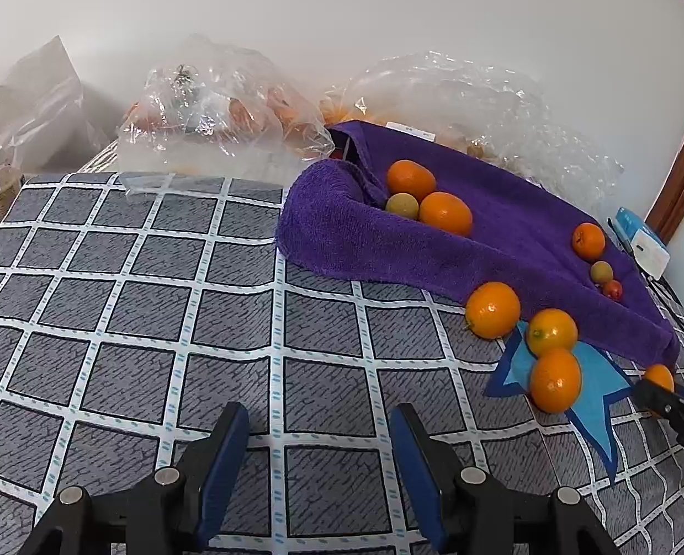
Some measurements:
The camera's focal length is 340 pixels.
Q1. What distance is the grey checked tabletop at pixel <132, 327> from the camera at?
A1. 5.1in

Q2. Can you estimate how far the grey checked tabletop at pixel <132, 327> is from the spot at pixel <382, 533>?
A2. 5.2in

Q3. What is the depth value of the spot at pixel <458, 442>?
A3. 4.9in

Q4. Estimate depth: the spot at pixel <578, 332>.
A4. 7.8in

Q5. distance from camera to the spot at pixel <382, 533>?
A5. 3.5in

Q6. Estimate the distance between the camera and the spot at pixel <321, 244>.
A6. 7.0in

